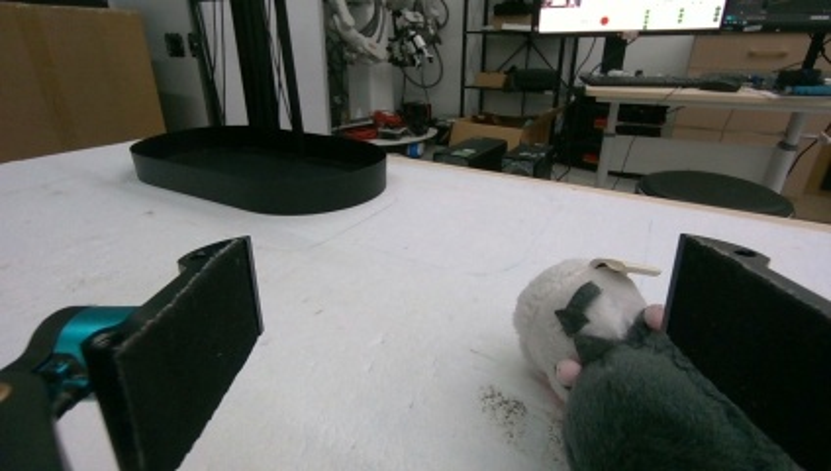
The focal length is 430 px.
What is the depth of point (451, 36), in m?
3.117
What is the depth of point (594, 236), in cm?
31.5
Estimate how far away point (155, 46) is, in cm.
199.8
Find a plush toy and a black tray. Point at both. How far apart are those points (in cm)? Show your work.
Plush toy: at (653, 418), depth ≈ 10.8 cm
Black tray: at (234, 161), depth ≈ 49.6 cm
Offset in the image plane ≈ 30.3 cm
Depth offset = 49.6 − 10.8 = 38.8 cm
Total distance = √(offset in the image plane² + depth offset²) = √(30.3² + 38.8²) = 49.2 cm
